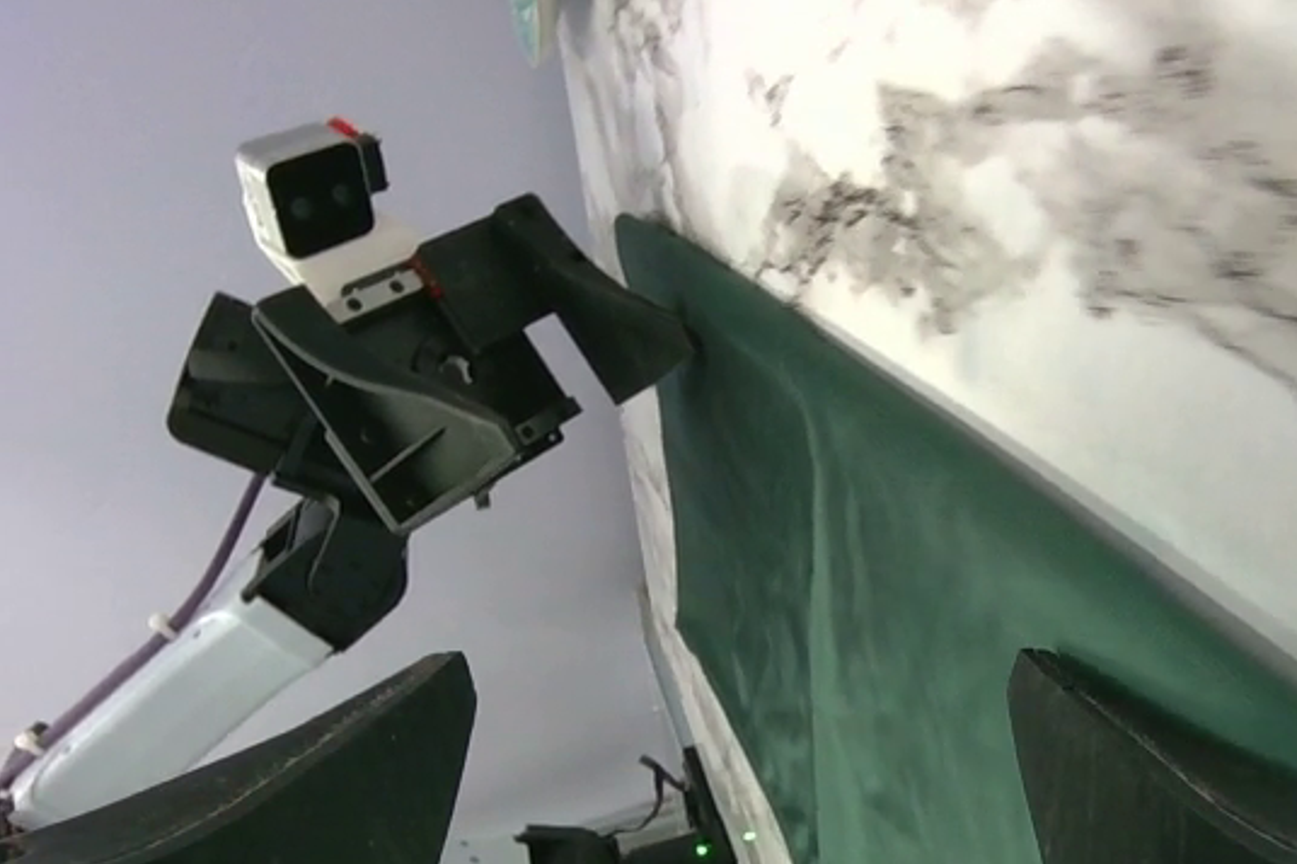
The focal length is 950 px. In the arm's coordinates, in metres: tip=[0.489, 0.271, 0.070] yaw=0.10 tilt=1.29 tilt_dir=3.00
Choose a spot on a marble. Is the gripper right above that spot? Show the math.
Marble: pixel (1191, 223)
Going straight down, the gripper lands at: (1011, 609)
Offset right in the picture ≈ 0.018 m
Offset up in the picture ≈ 0.071 m
Picture right, in the arm's axes = (cos(yaw), sin(yaw)) = (cos(0.10), sin(0.10)) = (0.995, 0.100)
Picture up, in the arm's axes = (-sin(yaw), cos(yaw)) = (-0.100, 0.995)
Move = offset right * picture right + offset up * picture up = 0.018 * (0.995, 0.100) + 0.071 * (-0.100, 0.995) = (0.011, 0.072) m
New position = tip + move = (0.489, 0.271) + (0.011, 0.072) = (0.500, 0.343) m
Distance to move = sqrt(0.011^2 + 0.072^2) = 0.073 m
Lined up (within 0.02 m)? 0.073 >= 0.02, so no
